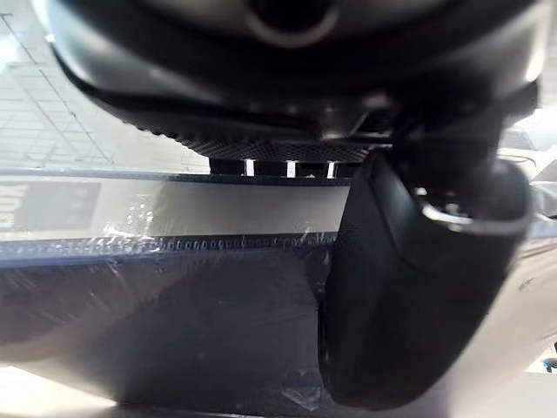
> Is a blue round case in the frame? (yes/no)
no
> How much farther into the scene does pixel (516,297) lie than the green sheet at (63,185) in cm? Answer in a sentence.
I can't find the green sheet in this picture.
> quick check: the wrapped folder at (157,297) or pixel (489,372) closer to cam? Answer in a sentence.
For the wrapped folder at (157,297) versus pixel (489,372), closer to the camera is the wrapped folder at (157,297).
